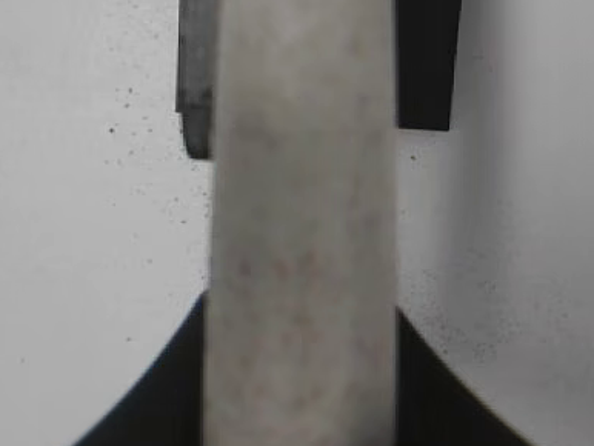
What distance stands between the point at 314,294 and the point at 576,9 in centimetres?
15.8

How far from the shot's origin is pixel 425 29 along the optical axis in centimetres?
20.3

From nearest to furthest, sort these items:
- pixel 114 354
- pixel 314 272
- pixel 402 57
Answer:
pixel 314 272
pixel 402 57
pixel 114 354

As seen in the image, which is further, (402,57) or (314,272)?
(402,57)

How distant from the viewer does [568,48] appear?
20.4cm

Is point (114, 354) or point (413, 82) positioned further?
point (114, 354)

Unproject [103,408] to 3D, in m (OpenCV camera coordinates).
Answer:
(-0.060, 0.058, 0.239)

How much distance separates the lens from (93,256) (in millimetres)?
229

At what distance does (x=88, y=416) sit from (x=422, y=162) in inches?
5.10

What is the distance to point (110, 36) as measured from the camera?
21.5 cm

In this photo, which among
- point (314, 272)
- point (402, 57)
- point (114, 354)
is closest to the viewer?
point (314, 272)

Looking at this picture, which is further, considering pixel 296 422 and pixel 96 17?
pixel 96 17

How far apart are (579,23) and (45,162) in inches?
6.16

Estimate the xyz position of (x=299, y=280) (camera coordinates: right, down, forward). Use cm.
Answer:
(0.0, 0.6, 7.8)

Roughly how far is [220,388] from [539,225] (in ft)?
0.505

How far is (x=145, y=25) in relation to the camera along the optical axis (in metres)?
0.214

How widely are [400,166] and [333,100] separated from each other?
0.457 feet

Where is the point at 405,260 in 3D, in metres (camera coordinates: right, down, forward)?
(0.032, 0.011, 0.221)

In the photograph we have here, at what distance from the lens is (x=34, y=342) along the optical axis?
236 millimetres

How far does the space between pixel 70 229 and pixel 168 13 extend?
7.1 centimetres

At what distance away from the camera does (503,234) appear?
217 millimetres

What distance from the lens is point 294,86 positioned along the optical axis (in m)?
0.078

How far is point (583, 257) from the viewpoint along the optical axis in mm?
216
